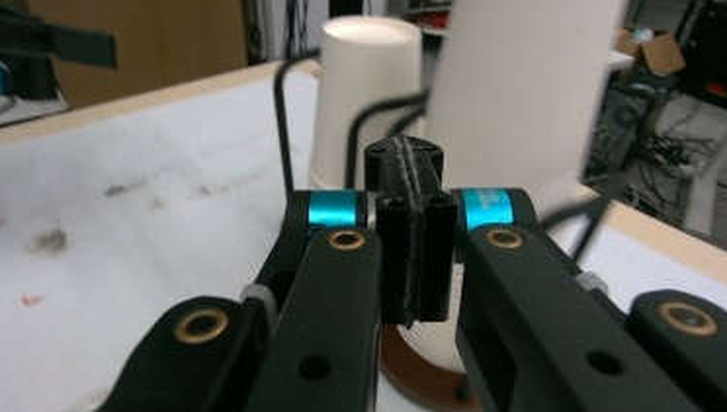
(1) What's the camera's distance to the spot at (630, 110) in cm? Tell me briefly.
Solution: I'd estimate 143.3 cm.
(2) I'm trying to tell which is farther from the camera, the spot at (477, 26) or the spot at (638, 284). Tell me briefly.
Solution: That's the spot at (638, 284).
(3) What's the range from the camera to the spot at (40, 237) in cm? Tell me briefly.
Solution: 30.5 cm or so.
(4) How far does the spot at (634, 291) lie from the point of view of this shot in cm? Tell me briefly.
Solution: It's roughly 29.0 cm from the lens.
